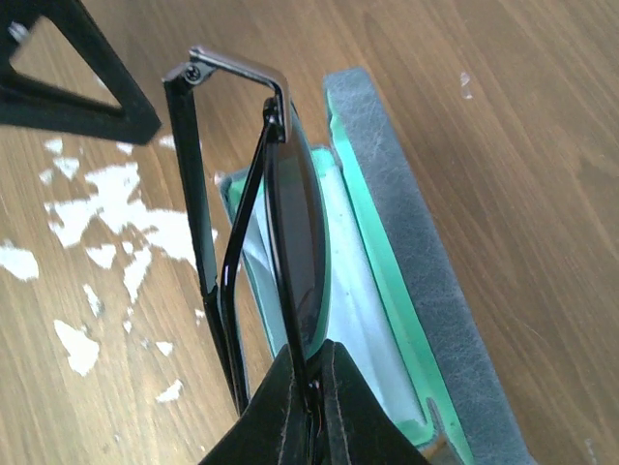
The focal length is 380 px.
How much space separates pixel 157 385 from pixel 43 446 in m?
0.07

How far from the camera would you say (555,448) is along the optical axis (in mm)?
188

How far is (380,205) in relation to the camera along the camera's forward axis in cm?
13.1

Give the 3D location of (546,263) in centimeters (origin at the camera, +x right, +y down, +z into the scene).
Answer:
(12.9, 1.6, 20.5)

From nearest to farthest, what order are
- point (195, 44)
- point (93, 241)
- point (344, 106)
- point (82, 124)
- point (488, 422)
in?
point (488, 422)
point (344, 106)
point (82, 124)
point (93, 241)
point (195, 44)

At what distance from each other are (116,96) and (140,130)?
19 millimetres

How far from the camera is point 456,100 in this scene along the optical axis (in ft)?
0.74

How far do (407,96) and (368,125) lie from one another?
0.11 m

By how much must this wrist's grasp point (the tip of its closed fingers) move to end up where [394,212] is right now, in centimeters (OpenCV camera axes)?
(2.8, -4.0, 3.4)

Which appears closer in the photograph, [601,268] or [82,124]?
[82,124]

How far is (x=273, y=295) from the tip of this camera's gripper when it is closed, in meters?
0.11

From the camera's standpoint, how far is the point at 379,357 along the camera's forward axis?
0.640 ft

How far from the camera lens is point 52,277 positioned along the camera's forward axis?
0.718 ft

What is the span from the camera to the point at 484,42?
0.23 metres

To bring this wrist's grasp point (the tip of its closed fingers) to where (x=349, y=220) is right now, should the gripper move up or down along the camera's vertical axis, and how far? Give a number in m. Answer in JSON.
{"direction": "up", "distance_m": 0.040}

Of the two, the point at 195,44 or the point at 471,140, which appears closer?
the point at 471,140

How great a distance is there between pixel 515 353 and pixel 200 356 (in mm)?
168

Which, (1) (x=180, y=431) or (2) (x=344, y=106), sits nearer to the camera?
(2) (x=344, y=106)

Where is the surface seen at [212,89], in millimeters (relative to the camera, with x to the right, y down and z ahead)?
(-62, -91, 237)

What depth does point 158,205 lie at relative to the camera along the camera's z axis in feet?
0.73

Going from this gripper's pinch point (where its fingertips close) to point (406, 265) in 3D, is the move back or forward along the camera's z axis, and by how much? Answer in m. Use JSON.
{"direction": "forward", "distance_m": 0.031}

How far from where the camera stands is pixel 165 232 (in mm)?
220

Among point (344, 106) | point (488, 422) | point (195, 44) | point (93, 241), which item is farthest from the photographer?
point (195, 44)

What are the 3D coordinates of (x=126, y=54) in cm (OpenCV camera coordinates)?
(-12.1, -11.7, 24.5)

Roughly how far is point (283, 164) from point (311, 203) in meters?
0.01

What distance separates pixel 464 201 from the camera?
214 millimetres

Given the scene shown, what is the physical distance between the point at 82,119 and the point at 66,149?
0.301 feet
